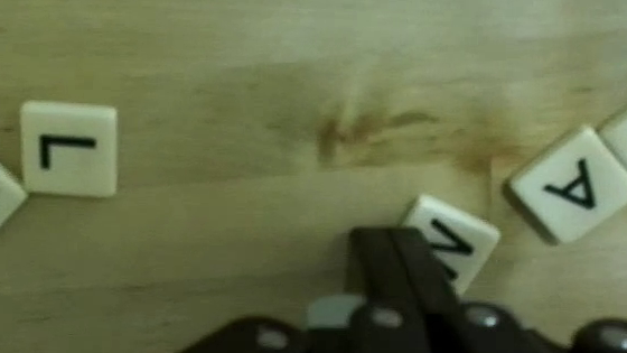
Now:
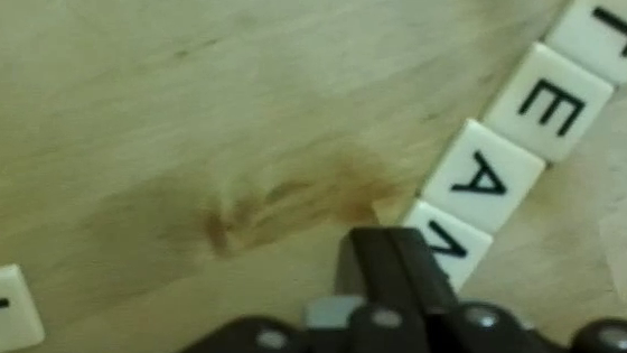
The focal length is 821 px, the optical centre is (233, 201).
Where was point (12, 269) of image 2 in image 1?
[110, 111]
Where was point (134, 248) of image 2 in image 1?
[240, 129]
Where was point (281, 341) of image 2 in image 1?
on the gripper
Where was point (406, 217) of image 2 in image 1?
[520, 183]
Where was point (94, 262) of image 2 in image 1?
[194, 131]
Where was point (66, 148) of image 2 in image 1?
[212, 2]
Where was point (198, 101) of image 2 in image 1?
out of view
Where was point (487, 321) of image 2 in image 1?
on the gripper
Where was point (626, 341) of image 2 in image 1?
on the gripper
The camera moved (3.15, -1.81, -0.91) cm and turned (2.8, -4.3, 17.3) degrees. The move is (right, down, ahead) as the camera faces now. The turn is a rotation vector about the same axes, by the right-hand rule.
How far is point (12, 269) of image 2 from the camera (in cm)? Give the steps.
Same point in image 1: (110, 111)
Lens distortion: small
Corrected for the turn = (110, 111) rotated by (-2.8, 4.3, -17.3) degrees = (157, 182)
Parallax in x = 157 - 12 = 145 px
Pixels from centre = 157 - 233 = -76 px
Depth = (focal length · move right - pixels from centre · move ahead) / parallax = (821 · 3.15 - (-76) · (-0.91)) / 145 = (2586.15 - 69.16) / 145 = 2516.99 / 145 = 17.4 cm
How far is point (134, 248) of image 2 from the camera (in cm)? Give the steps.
Same point in image 1: (240, 129)
Lens distortion: small
Corrected for the turn = (240, 129) rotated by (-2.8, 4.3, -17.3) degrees = (285, 161)
Parallax in x = 285 - 134 = 151 px
Pixels from centre = 285 - 233 = 52 px
Depth = (focal length · move right - pixels from centre · move ahead) / parallax = (821 · 3.15 - 52 · (-0.91)) / 151 = (2586.15 - (-47.32)) / 151 = 2633.47 / 151 = 17.4 cm
